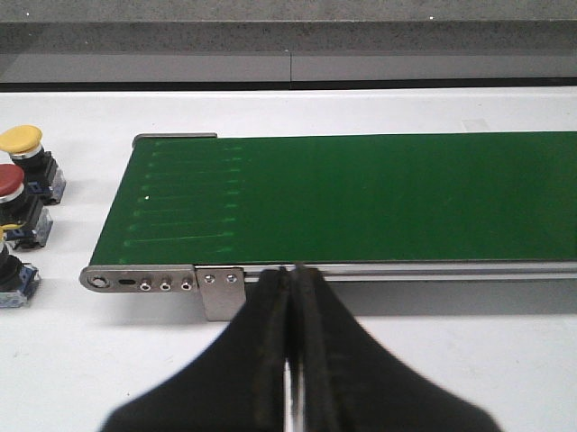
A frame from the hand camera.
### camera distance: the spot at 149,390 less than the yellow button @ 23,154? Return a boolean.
true

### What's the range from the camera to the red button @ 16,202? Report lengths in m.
0.382 m

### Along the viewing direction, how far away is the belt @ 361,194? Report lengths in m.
0.366 m

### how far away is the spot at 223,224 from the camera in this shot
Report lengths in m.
0.344 m

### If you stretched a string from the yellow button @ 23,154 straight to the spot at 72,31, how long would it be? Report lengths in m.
0.215 m

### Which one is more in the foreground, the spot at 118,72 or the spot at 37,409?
the spot at 37,409

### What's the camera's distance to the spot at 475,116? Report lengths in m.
0.562 m

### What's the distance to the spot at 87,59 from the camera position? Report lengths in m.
0.576 m

